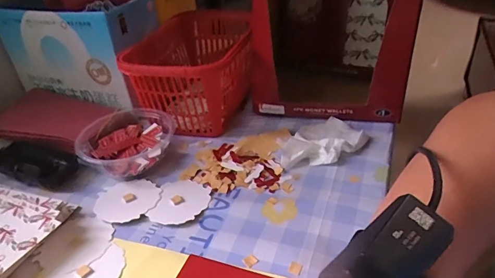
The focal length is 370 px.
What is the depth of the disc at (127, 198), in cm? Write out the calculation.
Opposite edges: (94, 212), (161, 189)
Real size ≈ 7.8 cm
Apparent size = √((161 - 94)² + (212 - 189)²) = 71 px
Depth = focal length · real size / apparent size = 370 · 7.8 / 71 = 40.6 cm
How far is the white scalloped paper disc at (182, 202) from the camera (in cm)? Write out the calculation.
Opposite edges: (145, 215), (211, 189)
Real size ≈ 7.6 cm
Apparent size = √((211 - 145)² + (215 - 189)²) = 71 px
Depth = focal length · real size / apparent size = 370 · 7.6 / 71 = 39.6 cm
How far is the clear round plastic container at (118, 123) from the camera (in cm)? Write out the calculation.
Opposite edges: (73, 144), (169, 144)
Real size ≈ 12.0 cm
Apparent size = 169 - 73 = 96 px
Depth = focal length · real size / apparent size = 370 · 12.0 / 96 = 46.2 cm
